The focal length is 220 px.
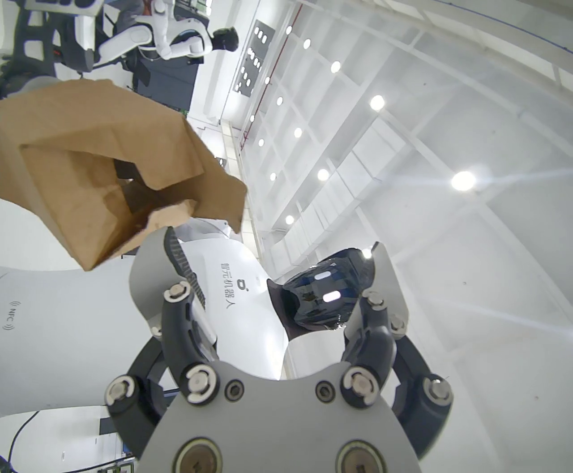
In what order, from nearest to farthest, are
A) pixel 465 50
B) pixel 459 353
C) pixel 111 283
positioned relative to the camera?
1. pixel 111 283
2. pixel 459 353
3. pixel 465 50

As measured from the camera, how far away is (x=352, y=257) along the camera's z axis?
49.3 centimetres

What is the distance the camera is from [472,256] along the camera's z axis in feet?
9.505

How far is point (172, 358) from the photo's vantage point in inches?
2.78

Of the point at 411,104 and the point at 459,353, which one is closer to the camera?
the point at 459,353

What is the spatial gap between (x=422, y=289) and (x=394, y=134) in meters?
2.911

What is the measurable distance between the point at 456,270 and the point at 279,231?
5.189m

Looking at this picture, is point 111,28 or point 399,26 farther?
point 399,26

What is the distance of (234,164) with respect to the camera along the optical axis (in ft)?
28.131

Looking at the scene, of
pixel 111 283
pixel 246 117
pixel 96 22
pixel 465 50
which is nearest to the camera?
pixel 111 283

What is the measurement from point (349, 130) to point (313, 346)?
517.2 cm

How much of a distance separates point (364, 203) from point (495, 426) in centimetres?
407.6

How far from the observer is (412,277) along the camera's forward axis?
358.5 cm

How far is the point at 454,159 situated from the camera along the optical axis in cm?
329.4

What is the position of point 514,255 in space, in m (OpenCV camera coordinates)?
(2.963, 0.172, 2.488)

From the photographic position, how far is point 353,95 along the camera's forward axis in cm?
468.7

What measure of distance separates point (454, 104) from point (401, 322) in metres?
4.990

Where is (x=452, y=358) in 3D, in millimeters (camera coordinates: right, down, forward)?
(2473, 1653, 2884)

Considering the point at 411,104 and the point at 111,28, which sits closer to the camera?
the point at 111,28

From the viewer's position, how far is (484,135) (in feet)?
9.744

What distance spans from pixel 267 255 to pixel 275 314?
273.11 inches

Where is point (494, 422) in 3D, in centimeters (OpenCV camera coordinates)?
(266.8, 223.2, 228.3)

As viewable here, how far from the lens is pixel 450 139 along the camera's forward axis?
339.1 cm
